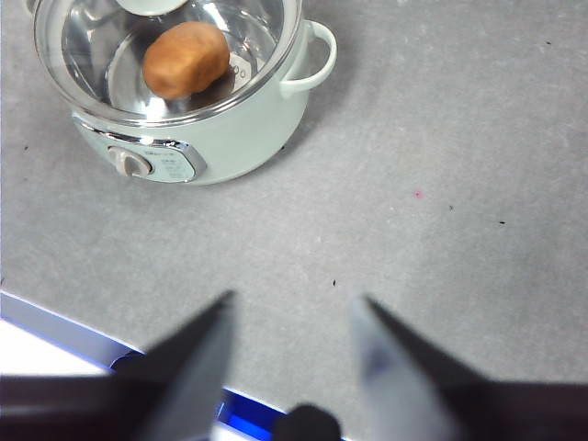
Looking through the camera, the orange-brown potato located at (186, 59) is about 38.8 centimetres away.
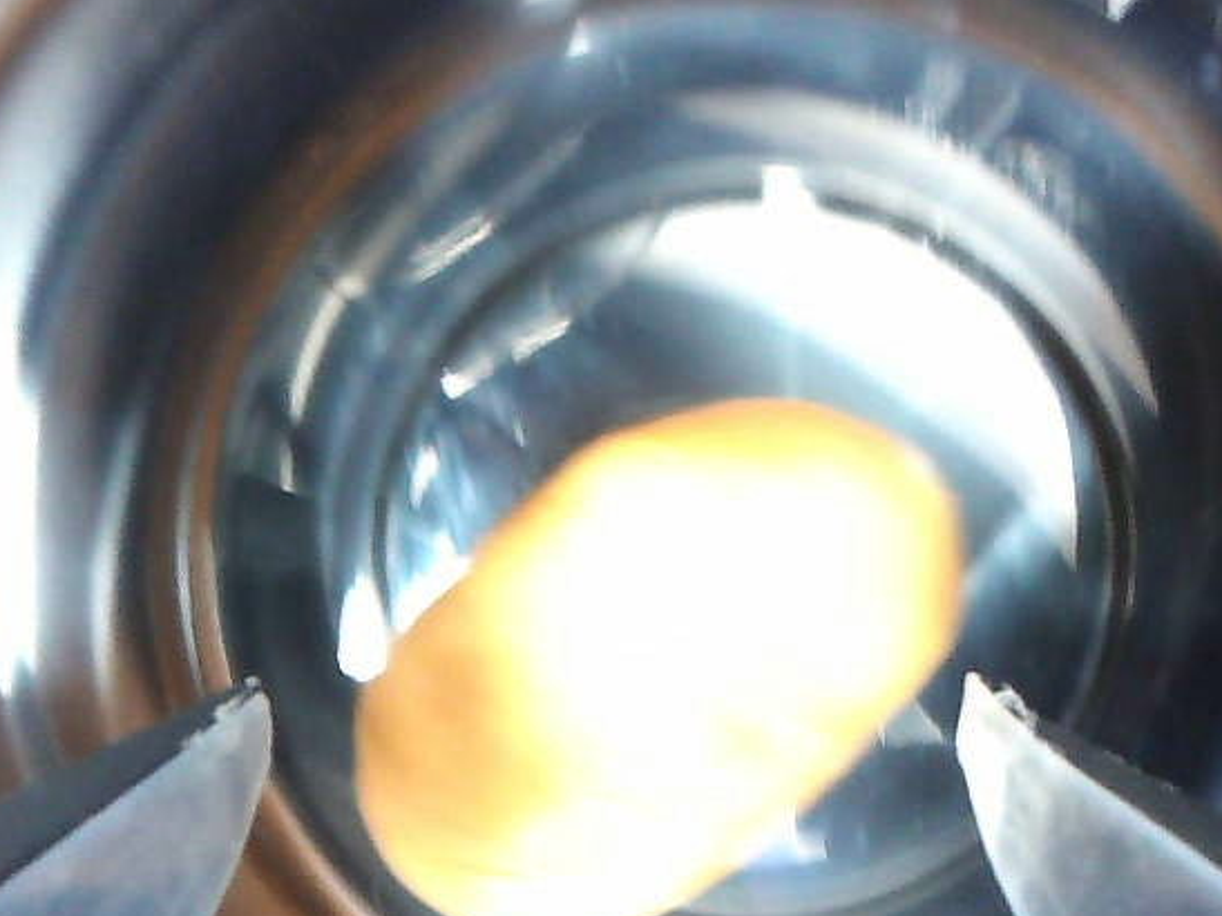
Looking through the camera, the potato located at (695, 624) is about 12.1 centimetres away.
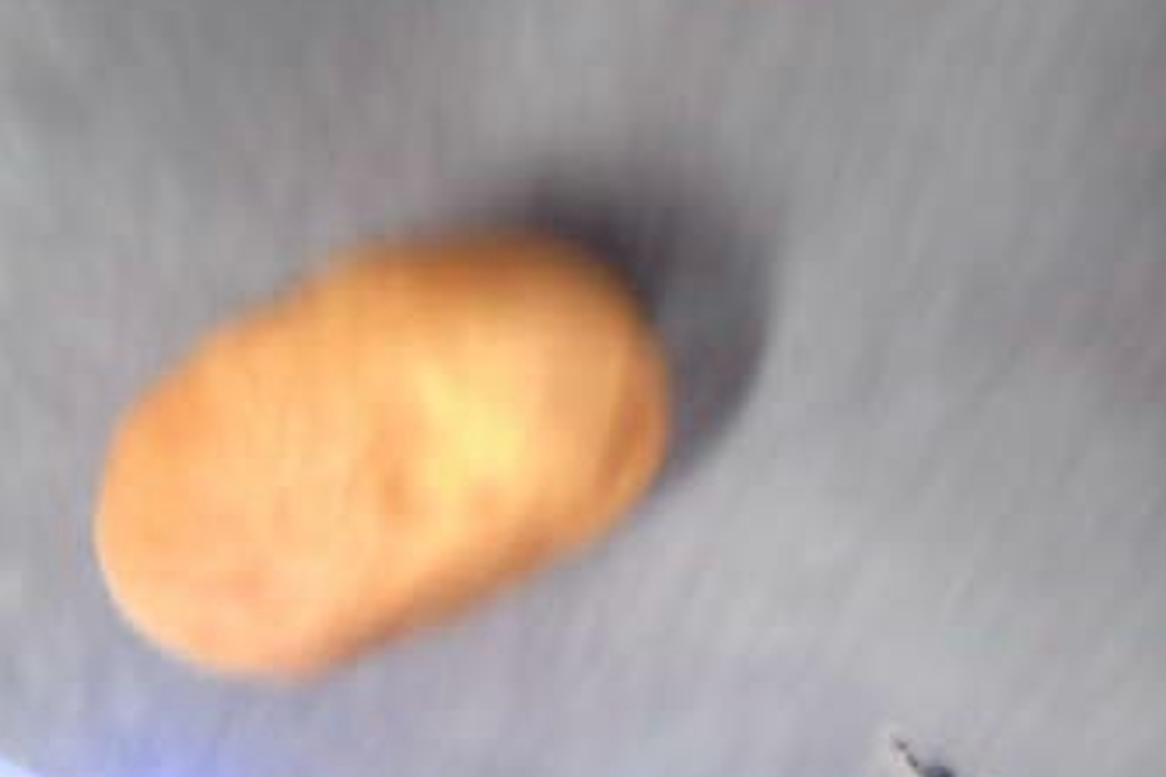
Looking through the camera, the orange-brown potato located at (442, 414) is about 22.6 centimetres away.
